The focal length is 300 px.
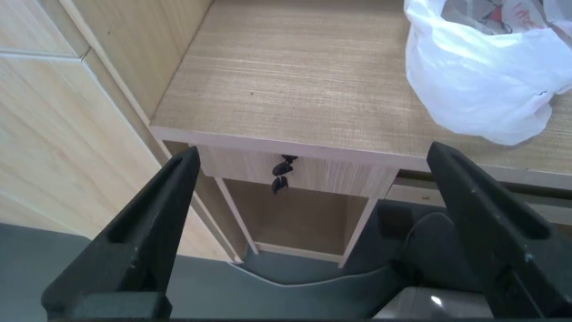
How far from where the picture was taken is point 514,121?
0.313 meters

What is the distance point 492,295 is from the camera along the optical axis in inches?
3.50

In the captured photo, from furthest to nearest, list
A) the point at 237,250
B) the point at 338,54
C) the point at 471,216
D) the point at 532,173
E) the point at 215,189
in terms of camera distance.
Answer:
the point at 237,250
the point at 215,189
the point at 338,54
the point at 532,173
the point at 471,216

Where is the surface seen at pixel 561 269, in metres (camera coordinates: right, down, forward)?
(0.064, 0.025, 0.071)

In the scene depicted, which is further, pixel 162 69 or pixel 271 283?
pixel 271 283

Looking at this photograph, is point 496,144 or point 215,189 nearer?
point 496,144

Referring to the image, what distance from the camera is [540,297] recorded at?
71 mm

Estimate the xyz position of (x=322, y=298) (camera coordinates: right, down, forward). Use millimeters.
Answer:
(106, 408, 896)

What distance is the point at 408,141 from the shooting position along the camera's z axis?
1.126ft

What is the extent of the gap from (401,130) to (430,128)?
0.034 meters

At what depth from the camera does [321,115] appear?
1.203ft

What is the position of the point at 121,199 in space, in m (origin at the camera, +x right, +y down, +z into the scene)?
(-0.311, 0.073, 0.569)

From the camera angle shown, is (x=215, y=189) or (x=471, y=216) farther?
(x=215, y=189)

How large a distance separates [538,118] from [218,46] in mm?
403

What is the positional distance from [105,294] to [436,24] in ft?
0.986

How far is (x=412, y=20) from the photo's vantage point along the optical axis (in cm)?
29.4

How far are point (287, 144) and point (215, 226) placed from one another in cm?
38.7

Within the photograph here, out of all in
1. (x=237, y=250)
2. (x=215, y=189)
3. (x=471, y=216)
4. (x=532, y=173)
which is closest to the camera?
(x=471, y=216)

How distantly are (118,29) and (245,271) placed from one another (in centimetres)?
80.1

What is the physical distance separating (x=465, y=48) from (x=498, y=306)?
0.235 m

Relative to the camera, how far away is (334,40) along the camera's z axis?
0.443 m

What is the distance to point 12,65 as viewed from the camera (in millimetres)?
292

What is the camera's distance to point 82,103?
0.327 metres
